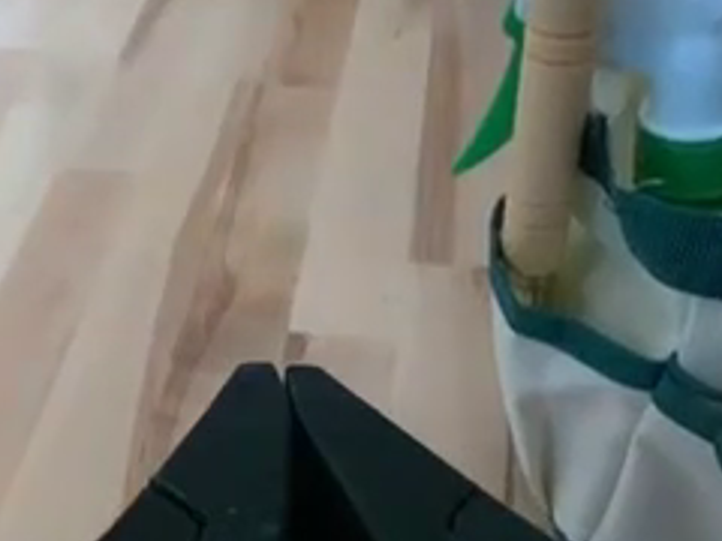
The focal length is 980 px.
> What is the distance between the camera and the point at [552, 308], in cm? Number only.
25.4
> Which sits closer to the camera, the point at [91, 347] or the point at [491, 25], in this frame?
point at [91, 347]
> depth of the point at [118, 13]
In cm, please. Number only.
57.7
